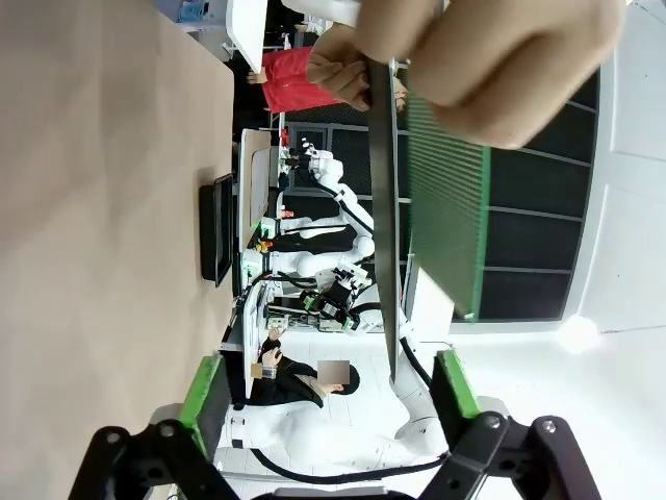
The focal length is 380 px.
- depth of the point at x=565, y=413 (m): 3.50
- the point at x=631, y=378 distance from the point at x=316, y=333 (m): 4.50
- camera range to the point at x=46, y=206 (m): 0.20
- distance camera to the point at x=631, y=378 (m): 3.70
- the point at x=316, y=333 distance from viewpoint (m): 5.17
- measured depth of the point at x=436, y=338 (m): 5.14
- straight-line distance the point at x=436, y=338 to the point at x=46, y=206 (m): 5.35
- sensor-to-point at x=602, y=128 distance (m): 4.28
